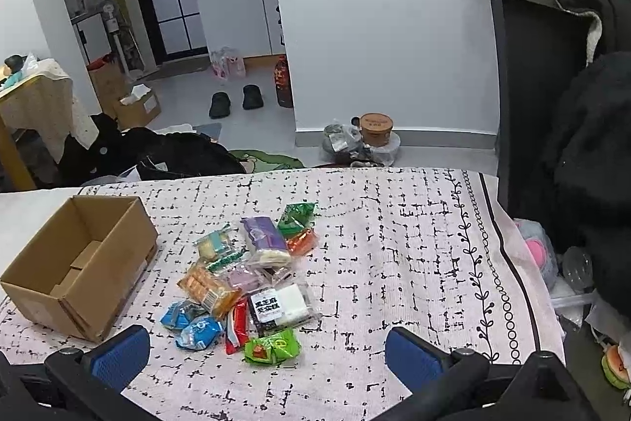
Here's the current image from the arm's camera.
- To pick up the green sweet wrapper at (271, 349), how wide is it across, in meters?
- 0.033 m
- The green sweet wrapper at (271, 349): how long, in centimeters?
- 5.9 cm
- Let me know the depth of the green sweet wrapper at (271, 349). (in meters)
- 0.376 m
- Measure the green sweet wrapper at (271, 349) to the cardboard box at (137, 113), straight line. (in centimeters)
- 197.8 cm
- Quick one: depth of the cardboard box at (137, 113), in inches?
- 78.2 in
